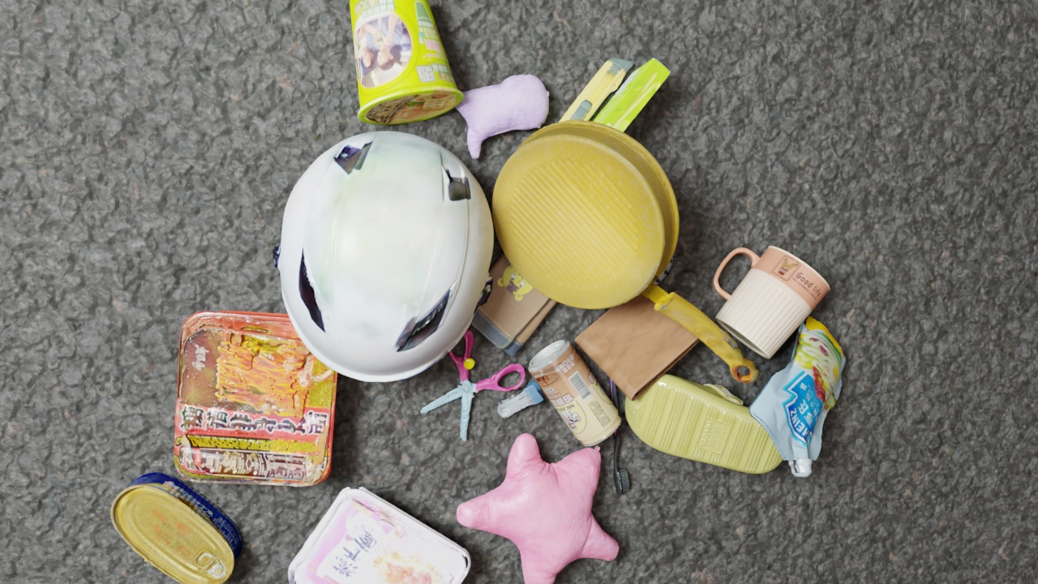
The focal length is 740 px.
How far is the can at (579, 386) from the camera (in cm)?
86.0
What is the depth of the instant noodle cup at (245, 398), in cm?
80.7
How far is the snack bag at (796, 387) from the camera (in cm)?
84.6
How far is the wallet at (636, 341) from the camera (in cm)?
85.5
